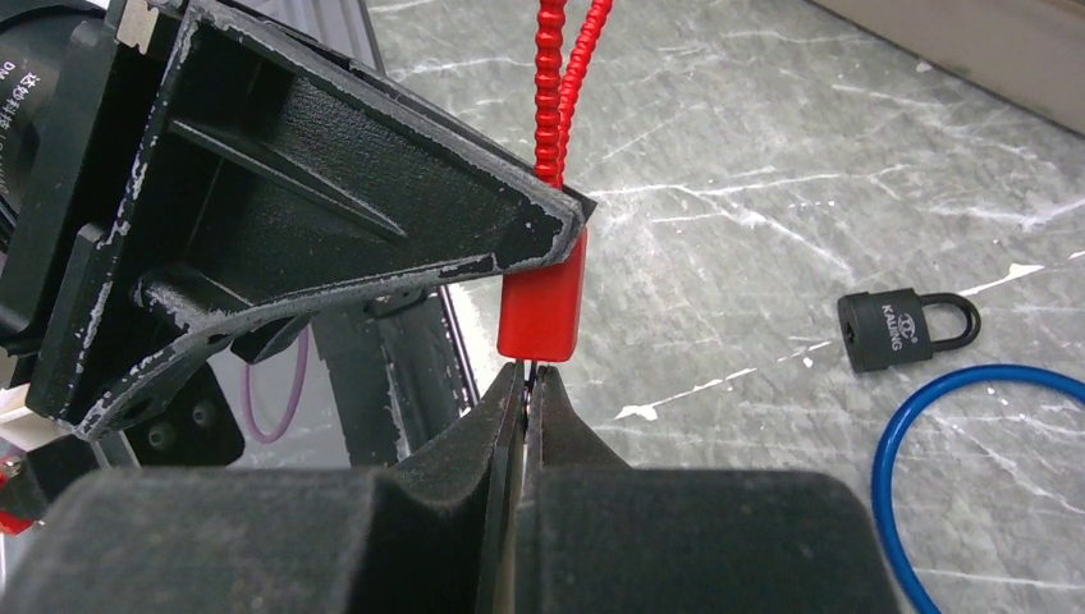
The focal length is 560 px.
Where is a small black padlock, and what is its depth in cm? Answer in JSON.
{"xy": [883, 322], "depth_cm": 38.8}
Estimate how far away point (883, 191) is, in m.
0.431
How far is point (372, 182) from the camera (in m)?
0.117
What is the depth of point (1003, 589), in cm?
36.6
